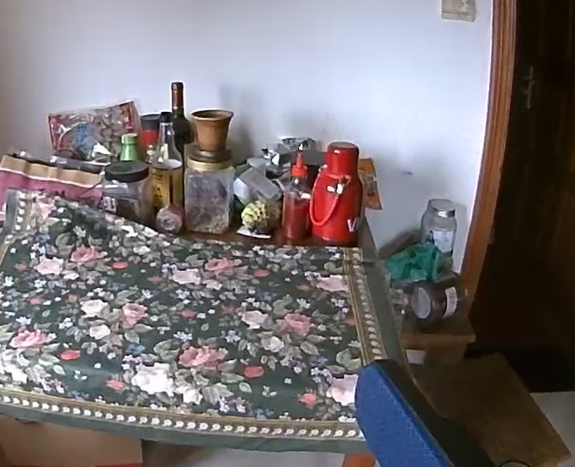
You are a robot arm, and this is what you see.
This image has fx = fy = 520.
please estimate depth for point (227, 11) Answer: 1165 mm
Checking: how far is point (555, 152) from point (281, 377)? Answer: 1846 mm
For this image, determine the depth of point (26, 121). Answer: 1261 mm
